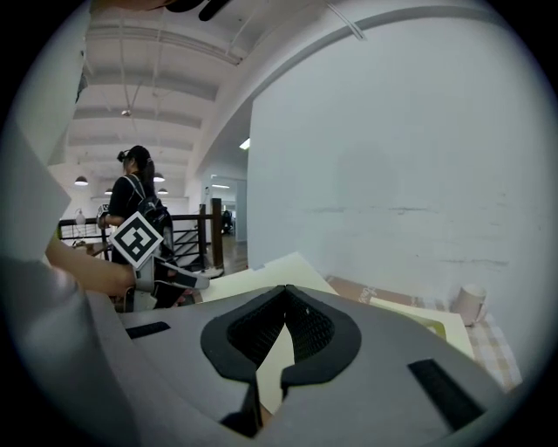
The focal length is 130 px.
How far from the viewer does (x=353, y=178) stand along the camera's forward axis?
45.9cm

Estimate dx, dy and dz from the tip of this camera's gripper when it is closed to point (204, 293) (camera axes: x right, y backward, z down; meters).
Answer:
(-0.154, -0.120, 0.094)

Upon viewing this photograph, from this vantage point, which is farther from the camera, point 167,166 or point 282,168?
point 167,166

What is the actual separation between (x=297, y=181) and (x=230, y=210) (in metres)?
4.683

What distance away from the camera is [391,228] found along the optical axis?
0.370 meters

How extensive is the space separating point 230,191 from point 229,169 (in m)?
0.838

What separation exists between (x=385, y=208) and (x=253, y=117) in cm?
124.3

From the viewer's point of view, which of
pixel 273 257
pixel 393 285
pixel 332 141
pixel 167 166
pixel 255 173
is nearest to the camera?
pixel 393 285

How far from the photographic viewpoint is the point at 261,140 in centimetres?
89.7

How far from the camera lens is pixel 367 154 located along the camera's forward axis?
411mm

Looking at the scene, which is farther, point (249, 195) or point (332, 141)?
point (249, 195)

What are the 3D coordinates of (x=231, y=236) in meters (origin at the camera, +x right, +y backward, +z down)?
(-2.047, -4.973, 0.562)

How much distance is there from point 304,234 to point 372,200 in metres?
0.339

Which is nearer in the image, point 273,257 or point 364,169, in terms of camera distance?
point 364,169

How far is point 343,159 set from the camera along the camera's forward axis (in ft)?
1.572

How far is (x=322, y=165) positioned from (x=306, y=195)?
160 mm

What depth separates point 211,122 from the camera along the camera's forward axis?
204.4 cm

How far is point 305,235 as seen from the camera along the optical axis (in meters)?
0.637

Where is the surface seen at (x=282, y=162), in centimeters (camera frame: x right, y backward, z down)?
(-0.9, -74.0, -34.8)

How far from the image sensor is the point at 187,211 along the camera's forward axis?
4.719m

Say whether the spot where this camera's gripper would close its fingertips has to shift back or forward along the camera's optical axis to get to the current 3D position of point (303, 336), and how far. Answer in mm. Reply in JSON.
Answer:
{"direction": "back", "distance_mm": 32}

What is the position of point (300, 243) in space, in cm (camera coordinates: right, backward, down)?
(8.6, -66.0, 10.8)

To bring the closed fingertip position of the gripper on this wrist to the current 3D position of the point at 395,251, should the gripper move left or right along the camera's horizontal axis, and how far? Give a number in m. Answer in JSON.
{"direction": "right", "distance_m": 0.380}

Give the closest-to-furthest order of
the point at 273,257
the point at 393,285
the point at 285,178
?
1. the point at 393,285
2. the point at 285,178
3. the point at 273,257

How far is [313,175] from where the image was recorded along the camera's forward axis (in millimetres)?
592

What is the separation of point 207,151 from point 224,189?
2531 millimetres

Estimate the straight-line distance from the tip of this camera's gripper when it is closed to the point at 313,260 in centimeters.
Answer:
53.5
